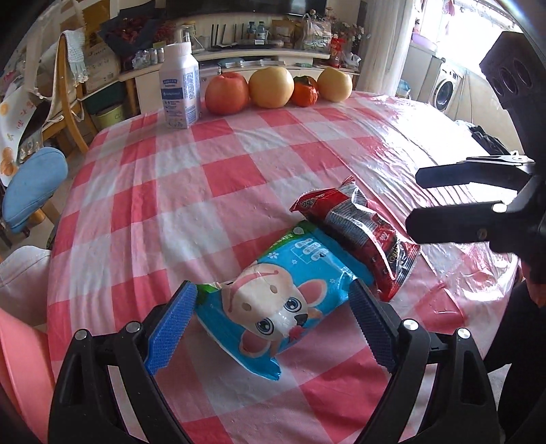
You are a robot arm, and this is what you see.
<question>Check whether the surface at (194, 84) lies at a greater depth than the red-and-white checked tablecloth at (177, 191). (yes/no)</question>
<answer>yes</answer>
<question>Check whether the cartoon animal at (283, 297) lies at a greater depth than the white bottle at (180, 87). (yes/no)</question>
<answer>no</answer>
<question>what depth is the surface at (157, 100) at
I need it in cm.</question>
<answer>Maybe 97.9 centimetres.</answer>
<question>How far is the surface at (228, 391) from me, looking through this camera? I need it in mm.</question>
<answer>Around 98 millimetres.</answer>
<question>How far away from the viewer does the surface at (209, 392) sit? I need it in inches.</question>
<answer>I'd say 3.8 inches.</answer>
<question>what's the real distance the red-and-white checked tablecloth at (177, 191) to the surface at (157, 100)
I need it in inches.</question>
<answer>Best guess: 49.0 inches.</answer>
